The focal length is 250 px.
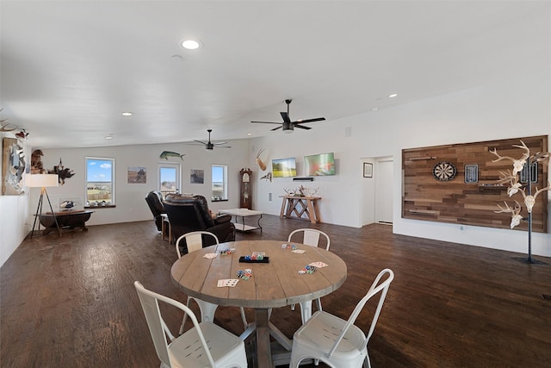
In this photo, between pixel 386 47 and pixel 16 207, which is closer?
pixel 386 47

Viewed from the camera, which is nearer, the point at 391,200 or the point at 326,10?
the point at 326,10

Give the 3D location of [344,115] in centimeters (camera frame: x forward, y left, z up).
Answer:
(659, -182, 179)

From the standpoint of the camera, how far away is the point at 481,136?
4.85 m

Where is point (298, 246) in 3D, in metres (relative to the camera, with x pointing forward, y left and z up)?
(2.26, -0.21, -0.57)

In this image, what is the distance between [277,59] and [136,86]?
1.75 metres

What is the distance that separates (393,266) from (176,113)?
4.40 meters

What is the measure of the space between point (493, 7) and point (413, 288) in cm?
298

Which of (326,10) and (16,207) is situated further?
(16,207)

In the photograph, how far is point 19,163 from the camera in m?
4.43

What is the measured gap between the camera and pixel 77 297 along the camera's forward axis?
9.17 ft

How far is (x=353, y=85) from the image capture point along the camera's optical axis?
4109mm

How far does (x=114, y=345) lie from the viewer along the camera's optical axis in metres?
1.99

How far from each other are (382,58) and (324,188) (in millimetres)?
5105

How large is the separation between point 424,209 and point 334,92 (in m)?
3.39

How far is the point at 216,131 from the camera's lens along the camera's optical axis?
23.1 ft

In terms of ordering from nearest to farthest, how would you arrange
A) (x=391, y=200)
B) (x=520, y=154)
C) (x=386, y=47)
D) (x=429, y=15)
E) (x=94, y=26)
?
(x=94, y=26) < (x=429, y=15) < (x=386, y=47) < (x=520, y=154) < (x=391, y=200)

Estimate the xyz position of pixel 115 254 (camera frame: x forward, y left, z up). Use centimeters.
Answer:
(446, 285, -126)

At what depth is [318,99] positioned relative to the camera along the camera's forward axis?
467cm

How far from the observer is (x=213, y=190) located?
10188mm

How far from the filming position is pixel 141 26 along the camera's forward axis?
78.2 inches

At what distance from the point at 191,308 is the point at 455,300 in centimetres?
289

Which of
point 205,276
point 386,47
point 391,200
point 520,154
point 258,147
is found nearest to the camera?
point 205,276
